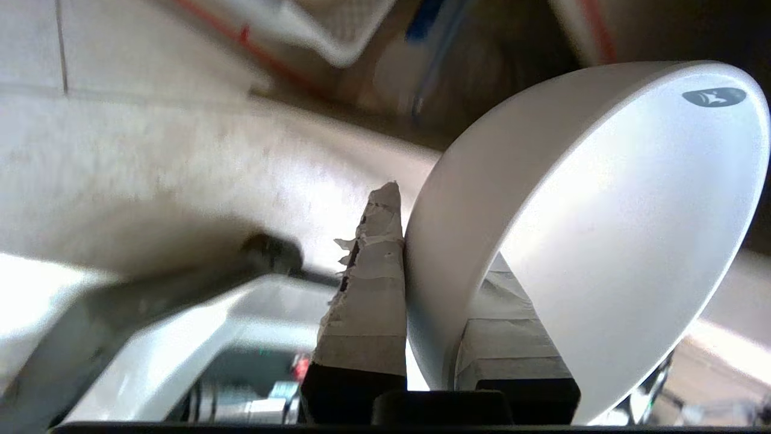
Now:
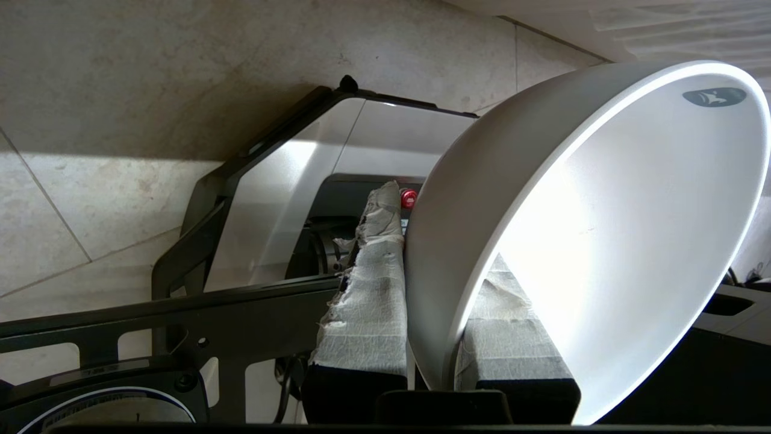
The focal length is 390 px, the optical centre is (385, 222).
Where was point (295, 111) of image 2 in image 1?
[214, 274]
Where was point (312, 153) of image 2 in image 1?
[218, 321]
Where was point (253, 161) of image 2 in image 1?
[153, 320]
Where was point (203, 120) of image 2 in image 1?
[113, 230]
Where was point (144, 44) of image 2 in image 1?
[76, 150]
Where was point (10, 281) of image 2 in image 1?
out of view
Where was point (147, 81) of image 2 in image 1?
[64, 184]
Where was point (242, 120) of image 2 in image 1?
[156, 237]
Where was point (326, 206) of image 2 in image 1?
[216, 371]
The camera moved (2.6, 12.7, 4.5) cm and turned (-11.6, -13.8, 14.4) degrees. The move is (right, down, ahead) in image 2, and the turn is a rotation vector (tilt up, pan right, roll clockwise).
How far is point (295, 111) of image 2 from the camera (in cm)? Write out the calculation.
In image 1: (214, 274)
Lens distortion: small
Corrected for the turn = (214, 274) rotated by (11.6, 13.8, -14.4) degrees = (325, 221)
Shift in y = 221 − 111 = 110 px
Pixels from centre = 221 − 222 = -1 px
Depth = (focal length × move down − pixels from centre × move ahead) / shift = (390 × 12.7 − (-1) × 4.5) / 110 = (4953 − (-4.5)) / 110 = 4957.5 / 110 = 45.1 cm
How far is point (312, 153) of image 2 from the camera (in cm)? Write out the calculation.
In image 1: (218, 321)
Lens distortion: small
Corrected for the turn = (218, 321) rotated by (11.6, 13.8, -14.4) degrees = (341, 260)
Shift in y = 260 − 153 = 107 px
Pixels from centre = 260 − 222 = 38 px
Depth = (focal length × move down − pixels from centre × move ahead) / shift = (390 × 12.7 − 38 × 4.5) / 107 = (4953 − 171) / 107 = 4782 / 107 = 44.7 cm
